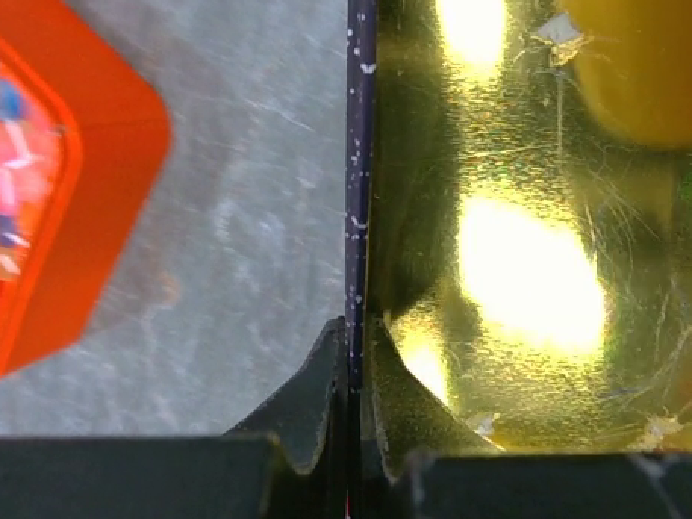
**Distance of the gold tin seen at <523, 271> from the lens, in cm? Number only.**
18.4

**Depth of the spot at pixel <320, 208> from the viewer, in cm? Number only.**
25.0

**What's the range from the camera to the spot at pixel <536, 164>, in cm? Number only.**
17.3

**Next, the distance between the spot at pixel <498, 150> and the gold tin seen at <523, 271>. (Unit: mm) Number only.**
39

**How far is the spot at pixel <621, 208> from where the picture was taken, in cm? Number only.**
17.4

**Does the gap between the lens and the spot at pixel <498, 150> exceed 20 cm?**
No

